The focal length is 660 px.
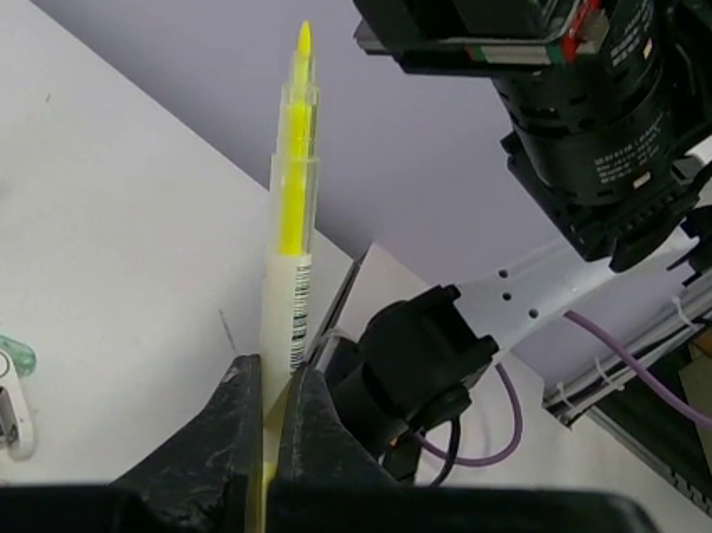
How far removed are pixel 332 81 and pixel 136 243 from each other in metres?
0.281

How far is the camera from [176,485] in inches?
3.05

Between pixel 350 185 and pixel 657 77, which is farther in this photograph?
pixel 350 185

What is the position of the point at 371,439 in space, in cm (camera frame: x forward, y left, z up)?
(49.9, -1.1, -13.3)

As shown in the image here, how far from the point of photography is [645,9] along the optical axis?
0.724ft

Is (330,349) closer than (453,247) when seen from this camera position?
Yes

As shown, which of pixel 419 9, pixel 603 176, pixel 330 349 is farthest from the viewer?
pixel 330 349

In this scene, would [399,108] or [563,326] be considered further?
[563,326]

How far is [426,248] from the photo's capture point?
765 mm

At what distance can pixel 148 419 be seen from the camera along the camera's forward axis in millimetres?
433

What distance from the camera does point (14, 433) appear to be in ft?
1.156

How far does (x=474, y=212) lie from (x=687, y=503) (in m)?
0.495

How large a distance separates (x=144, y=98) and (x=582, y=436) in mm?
642

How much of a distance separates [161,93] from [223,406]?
2.288 feet

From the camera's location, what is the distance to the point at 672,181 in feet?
0.946

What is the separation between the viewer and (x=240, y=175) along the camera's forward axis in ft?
2.362

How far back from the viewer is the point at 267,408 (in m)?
0.121

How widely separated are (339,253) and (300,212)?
0.610 m

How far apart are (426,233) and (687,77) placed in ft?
1.633

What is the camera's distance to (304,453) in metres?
0.091

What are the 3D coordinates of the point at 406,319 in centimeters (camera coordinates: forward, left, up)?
(46.1, -3.4, -3.7)

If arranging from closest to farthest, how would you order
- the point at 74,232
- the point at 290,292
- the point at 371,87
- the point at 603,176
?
1. the point at 290,292
2. the point at 603,176
3. the point at 74,232
4. the point at 371,87

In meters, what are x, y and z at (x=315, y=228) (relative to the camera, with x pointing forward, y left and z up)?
(0.737, 0.046, 0.041)
